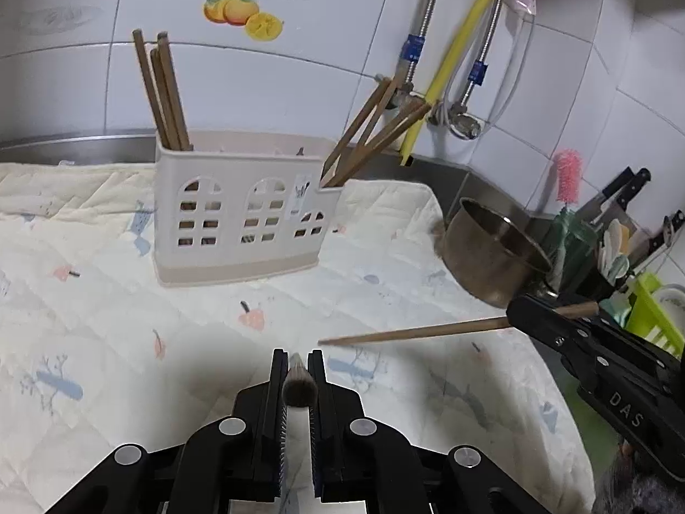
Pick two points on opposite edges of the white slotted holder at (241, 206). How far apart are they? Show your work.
True size ≈ 15.3 cm
Edges: (246, 279), (250, 133)
Size in the image = √((250 − 246)² + (279 − 133)²) = 146 px
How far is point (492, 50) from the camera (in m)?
0.441
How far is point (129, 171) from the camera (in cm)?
33.9
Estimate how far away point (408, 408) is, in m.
0.279
